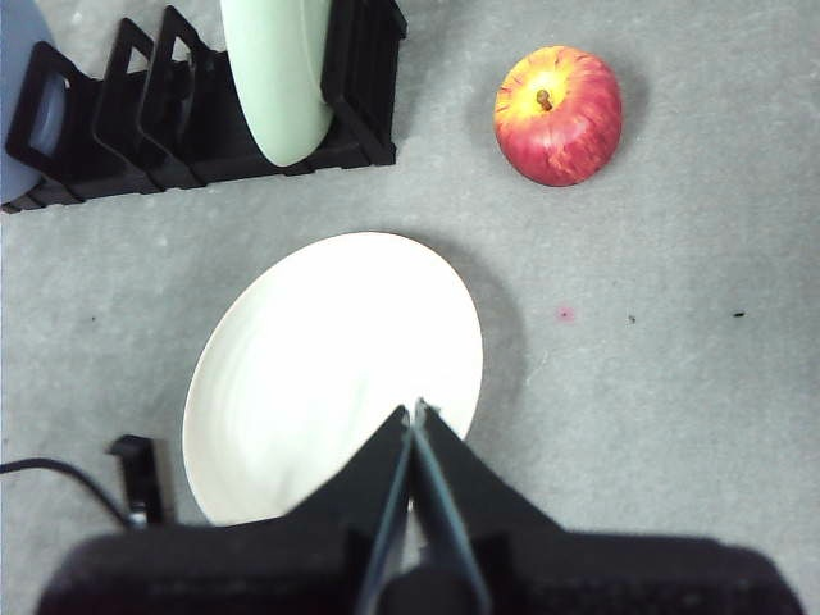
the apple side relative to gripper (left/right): right
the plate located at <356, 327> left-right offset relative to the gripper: 4.3 centimeters left
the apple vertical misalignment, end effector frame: 5.5 centimeters up
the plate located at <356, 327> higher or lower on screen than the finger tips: higher
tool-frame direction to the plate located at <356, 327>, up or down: down
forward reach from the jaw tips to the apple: 21.9 centimeters
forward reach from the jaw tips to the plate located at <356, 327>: 25.2 centimeters
